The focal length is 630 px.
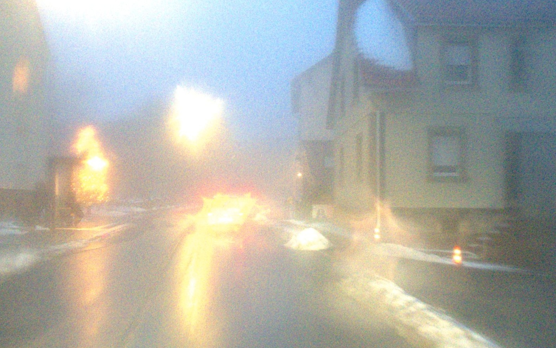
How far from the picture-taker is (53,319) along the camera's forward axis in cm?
733

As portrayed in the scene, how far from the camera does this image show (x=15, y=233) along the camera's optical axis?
1988 centimetres

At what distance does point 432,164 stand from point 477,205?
6.06ft

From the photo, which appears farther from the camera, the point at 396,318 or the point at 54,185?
the point at 54,185

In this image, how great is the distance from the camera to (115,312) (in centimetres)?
795

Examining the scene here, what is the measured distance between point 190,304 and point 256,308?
3.20 feet

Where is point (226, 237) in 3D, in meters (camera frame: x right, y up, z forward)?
(-2.02, -2.40, 24.66)

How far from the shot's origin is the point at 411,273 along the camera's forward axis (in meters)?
11.8

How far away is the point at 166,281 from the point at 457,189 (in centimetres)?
1162

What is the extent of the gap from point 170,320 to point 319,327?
180 cm

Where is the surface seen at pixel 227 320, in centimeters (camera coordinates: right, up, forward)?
(-61, -169, 756)

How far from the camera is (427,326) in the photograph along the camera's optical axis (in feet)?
22.1

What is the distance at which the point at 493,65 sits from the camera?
19.8 metres

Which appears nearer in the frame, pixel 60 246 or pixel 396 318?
pixel 396 318

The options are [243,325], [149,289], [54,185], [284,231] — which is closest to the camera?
[243,325]

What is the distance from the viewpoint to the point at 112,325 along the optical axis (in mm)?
7088

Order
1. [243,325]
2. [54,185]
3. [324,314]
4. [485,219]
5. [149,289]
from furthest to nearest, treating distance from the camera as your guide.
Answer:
[54,185] > [485,219] > [149,289] > [324,314] > [243,325]

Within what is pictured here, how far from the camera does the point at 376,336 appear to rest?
22.0ft

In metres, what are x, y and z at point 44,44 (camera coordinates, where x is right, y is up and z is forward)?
(-10.53, 5.54, 28.31)

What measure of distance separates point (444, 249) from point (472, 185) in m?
2.12

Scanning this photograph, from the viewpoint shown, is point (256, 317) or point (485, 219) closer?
point (256, 317)

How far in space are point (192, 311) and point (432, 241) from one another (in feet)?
42.4

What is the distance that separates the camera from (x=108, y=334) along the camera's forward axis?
6870 mm
